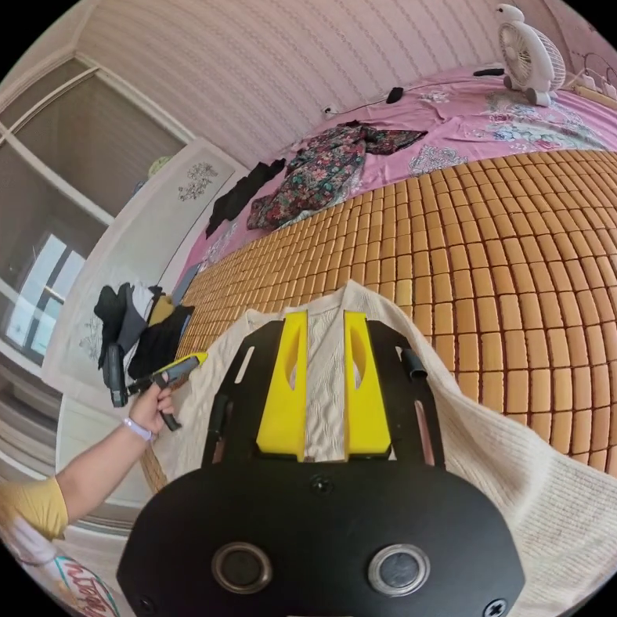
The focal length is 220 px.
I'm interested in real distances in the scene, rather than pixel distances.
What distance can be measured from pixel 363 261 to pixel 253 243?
1.413 feet

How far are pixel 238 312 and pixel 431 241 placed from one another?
41.4 centimetres

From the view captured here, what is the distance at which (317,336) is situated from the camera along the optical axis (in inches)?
11.91

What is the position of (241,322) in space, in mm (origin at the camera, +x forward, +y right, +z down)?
(434, -136, 27)

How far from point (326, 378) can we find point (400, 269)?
0.556 feet

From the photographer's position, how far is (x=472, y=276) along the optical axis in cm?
20.3

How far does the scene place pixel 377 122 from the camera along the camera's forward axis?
57.6cm

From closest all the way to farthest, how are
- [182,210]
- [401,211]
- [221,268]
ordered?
[401,211] → [221,268] → [182,210]

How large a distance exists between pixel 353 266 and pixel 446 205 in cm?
17.3

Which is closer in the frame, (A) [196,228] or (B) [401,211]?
(B) [401,211]

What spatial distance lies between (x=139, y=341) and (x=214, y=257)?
45.7 cm

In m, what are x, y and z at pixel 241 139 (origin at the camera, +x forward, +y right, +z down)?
(1.323, -0.518, -1.254)

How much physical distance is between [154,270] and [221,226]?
0.453 m

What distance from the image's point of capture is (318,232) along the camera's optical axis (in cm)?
44.3

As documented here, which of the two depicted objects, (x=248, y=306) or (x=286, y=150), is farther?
(x=286, y=150)

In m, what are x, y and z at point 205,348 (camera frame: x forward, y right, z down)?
(0.516, -0.261, 0.098)

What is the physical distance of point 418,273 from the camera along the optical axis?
0.818ft

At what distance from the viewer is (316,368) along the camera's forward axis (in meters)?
0.277

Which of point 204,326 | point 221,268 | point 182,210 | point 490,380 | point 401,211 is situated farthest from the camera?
point 182,210

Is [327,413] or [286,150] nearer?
[327,413]

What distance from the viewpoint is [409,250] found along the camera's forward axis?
27.3 cm

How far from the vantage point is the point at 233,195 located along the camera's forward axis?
3.550 feet

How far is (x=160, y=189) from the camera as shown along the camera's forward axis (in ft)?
3.551
